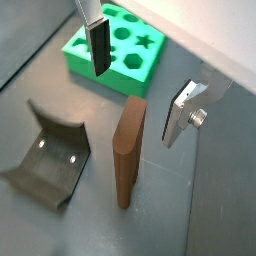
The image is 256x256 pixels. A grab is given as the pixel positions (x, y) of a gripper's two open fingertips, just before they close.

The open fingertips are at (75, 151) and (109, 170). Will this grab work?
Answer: No

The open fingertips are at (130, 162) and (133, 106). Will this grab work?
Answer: No

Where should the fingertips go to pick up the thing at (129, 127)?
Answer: [[112, 135], [146, 149]]

